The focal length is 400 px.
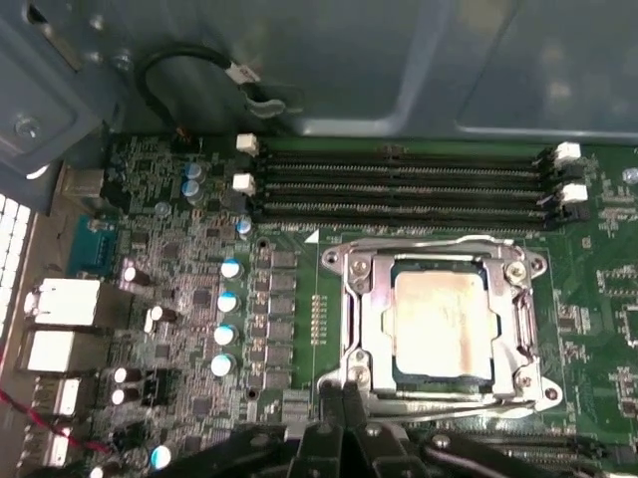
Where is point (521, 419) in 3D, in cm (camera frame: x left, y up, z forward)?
(-8.5, -7.3, 16.2)

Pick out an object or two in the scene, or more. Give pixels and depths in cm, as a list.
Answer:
- green motherboard [300,300]: 17.7 cm
- cpu cover [366,317]: 17.0 cm

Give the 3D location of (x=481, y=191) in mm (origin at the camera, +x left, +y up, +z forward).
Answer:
(-79, 25, 189)

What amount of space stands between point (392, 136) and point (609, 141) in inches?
4.25

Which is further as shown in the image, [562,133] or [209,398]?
[562,133]

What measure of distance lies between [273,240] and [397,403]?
3.51 inches

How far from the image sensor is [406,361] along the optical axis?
163 millimetres

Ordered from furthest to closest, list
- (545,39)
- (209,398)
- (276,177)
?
(276,177)
(209,398)
(545,39)

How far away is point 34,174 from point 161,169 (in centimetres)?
5.6

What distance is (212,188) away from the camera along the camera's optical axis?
19.2 cm

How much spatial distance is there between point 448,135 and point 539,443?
0.142 meters

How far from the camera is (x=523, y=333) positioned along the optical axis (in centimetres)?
16.7

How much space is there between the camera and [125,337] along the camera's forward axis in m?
0.174

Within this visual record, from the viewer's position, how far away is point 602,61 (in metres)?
0.145

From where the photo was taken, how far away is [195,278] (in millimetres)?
181

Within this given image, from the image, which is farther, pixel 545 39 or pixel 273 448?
pixel 545 39

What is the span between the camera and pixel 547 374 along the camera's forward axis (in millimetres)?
168

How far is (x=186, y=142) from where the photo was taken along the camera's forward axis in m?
0.199
